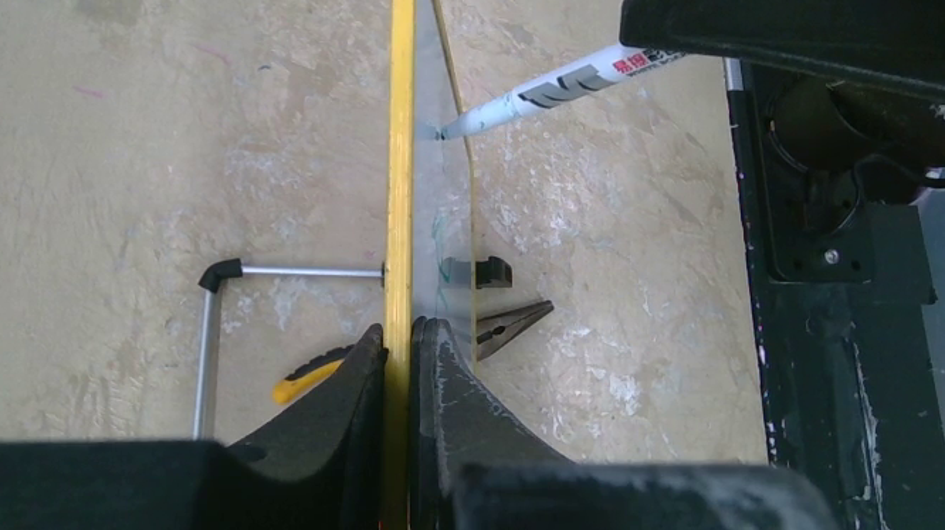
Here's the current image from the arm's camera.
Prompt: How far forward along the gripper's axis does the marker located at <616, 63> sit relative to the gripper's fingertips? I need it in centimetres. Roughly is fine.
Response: Estimated 6 cm.

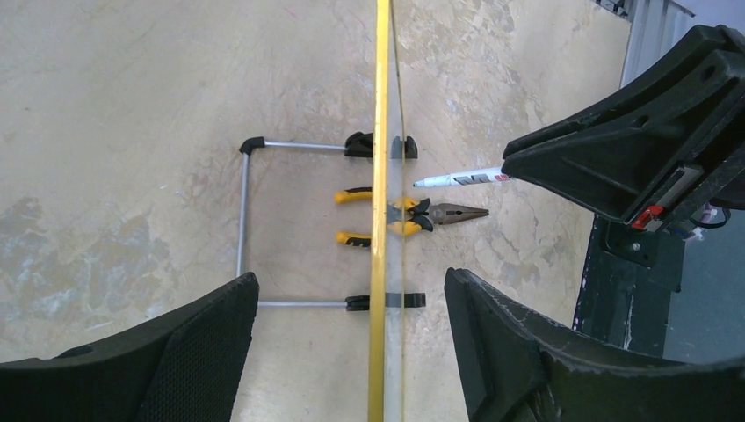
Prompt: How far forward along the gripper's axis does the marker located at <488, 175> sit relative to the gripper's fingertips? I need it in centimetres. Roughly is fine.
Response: Estimated 11 cm.

